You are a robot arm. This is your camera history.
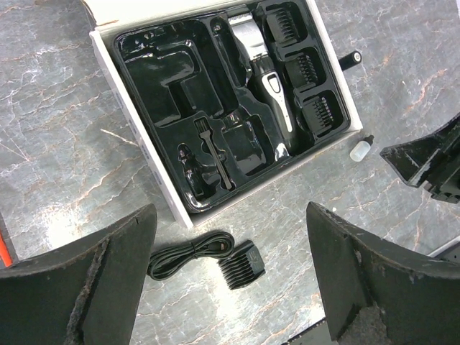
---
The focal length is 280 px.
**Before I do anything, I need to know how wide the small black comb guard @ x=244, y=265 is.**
Roughly 5.4 cm

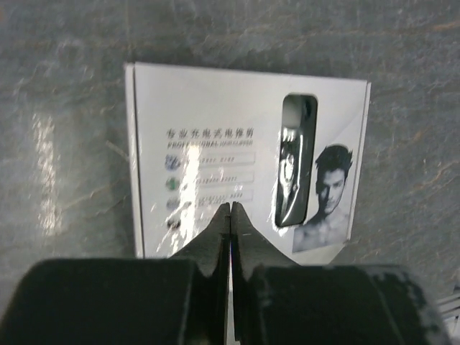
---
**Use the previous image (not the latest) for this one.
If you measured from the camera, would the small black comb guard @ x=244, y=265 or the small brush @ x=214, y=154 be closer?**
The small brush

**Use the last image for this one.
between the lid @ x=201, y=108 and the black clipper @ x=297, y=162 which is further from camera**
The black clipper

